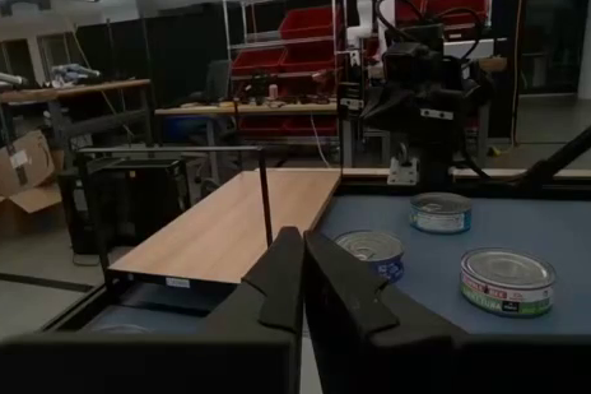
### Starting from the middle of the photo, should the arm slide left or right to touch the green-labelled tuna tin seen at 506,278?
right

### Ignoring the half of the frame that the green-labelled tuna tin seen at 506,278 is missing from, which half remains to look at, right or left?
right

